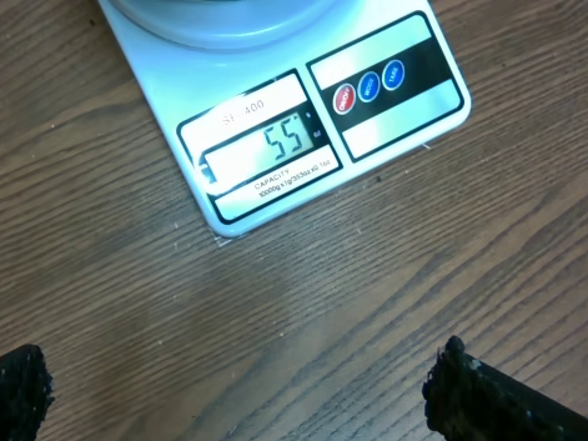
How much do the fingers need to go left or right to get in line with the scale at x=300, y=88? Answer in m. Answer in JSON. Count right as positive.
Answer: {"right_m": 0.027}
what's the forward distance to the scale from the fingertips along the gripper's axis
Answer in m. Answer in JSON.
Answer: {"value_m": 0.143}
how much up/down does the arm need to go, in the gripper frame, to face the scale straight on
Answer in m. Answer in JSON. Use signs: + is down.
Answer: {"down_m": -0.045}
